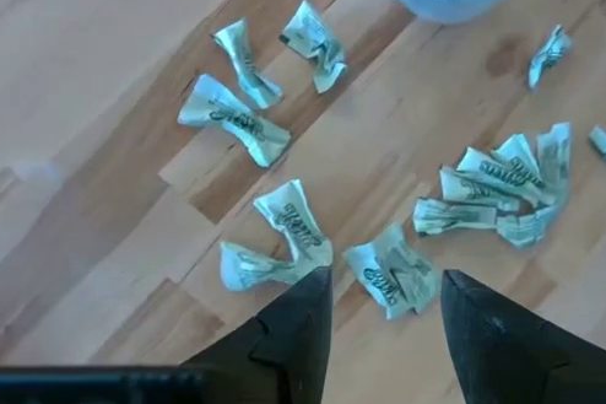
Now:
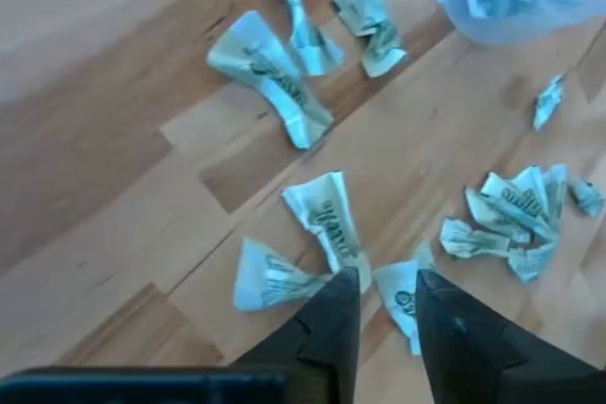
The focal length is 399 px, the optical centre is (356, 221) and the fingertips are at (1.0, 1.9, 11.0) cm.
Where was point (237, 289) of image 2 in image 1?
[223, 277]
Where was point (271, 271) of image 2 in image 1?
[244, 264]
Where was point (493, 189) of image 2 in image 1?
[470, 164]
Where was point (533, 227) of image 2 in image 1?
[521, 194]
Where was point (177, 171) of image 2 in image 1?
[173, 201]
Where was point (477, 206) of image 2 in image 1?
[449, 184]
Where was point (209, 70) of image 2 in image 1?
[183, 126]
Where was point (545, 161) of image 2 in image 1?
[551, 119]
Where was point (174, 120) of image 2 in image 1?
[167, 165]
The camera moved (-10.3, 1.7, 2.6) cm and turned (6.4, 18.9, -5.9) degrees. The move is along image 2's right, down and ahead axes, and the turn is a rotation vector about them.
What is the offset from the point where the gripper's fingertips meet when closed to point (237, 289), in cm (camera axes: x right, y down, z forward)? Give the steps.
Match in image 1: (223, 277)
Lens distortion: small
Corrected for the turn = (223, 277) rotated by (-6.4, -18.9, 5.9) degrees = (37, 315)
Parallax in x = 37 - 237 = -200 px
Pixels from centre = 37 - 356 = -319 px
Depth = (focal length * move right - pixels from centre * move ahead) / parallax = (399 * (-10.3) - (-319) * 2.6) / (-200) = (-4109.7 - (-829.4)) / (-200) = -3280.3 / (-200) = 16.4 cm
Right of the camera = (x - centre x) * depth / focal length = (237 - 356) * 16.4 / 399 = -4.9 cm
Down from the camera = (y - centre y) * depth / focal length = (289 - 221) * 16.4 / 399 = 2.8 cm
Offset = (right, down, depth) - fingertips = (-4.9, 2.8, 16.4) - (1.0, 1.9, 11.0) = (-5.9, 0.9, 5.4) cm
Between the fingers? no
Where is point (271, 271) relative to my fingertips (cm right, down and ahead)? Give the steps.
Match in image 1: (244, 264)
Lens distortion: small
Corrected for the turn = (244, 264) rotated by (-6.4, -18.9, 5.9) degrees = (69, 300)
Parallax in x = 69 - 271 = -202 px
Pixels from centre = 69 - 356 = -287 px
Depth = (focal length * move right - pixels from centre * move ahead) / parallax = (399 * (-10.3) - (-287) * 2.6) / (-202) = (-4109.7 - (-746.2)) / (-202) = -3363.5 / (-202) = 16.7 cm
Right of the camera = (x - centre x) * depth / focal length = (271 - 356) * 16.7 / 399 = -3.6 cm
Down from the camera = (y - centre y) * depth / focal length = (271 - 221) * 16.7 / 399 = 2.1 cm
Offset = (right, down, depth) - fingertips = (-3.6, 2.1, 16.7) - (1.0, 1.9, 11.0) = (-4.6, 0.2, 5.7) cm
Between the fingers? no
